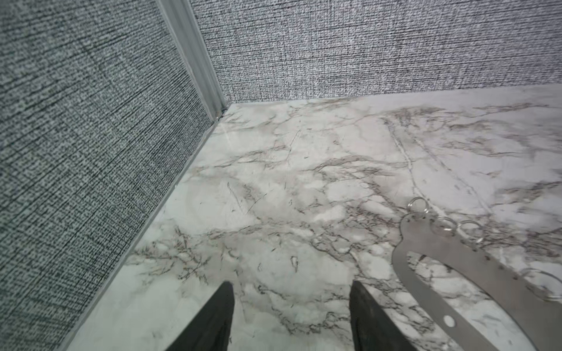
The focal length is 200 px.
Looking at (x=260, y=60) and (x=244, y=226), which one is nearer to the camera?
(x=244, y=226)

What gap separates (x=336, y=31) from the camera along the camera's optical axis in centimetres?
38.1

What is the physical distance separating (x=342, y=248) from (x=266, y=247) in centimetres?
8.5

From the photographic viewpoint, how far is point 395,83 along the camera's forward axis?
422 millimetres

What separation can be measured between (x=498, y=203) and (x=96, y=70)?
53.1 cm

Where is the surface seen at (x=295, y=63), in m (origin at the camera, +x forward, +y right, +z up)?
(0.430, 0.014, 0.240)

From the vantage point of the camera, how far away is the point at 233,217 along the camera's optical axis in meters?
0.260

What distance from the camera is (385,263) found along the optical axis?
0.647ft

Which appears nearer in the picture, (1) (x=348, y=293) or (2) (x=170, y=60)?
(1) (x=348, y=293)

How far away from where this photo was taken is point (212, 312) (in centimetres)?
7.1

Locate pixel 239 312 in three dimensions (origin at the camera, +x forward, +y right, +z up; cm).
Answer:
(18.9, -4.8, -11.9)

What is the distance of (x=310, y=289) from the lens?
19.2 cm

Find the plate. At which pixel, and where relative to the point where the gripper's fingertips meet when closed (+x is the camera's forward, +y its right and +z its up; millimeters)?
[474, 261], offset (92, 177, -21)

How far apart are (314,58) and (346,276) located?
0.401 metres

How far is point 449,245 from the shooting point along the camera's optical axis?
0.651ft

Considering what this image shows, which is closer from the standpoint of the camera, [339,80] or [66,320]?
[66,320]

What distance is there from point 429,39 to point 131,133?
1.805ft

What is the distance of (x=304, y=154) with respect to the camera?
32.0 cm
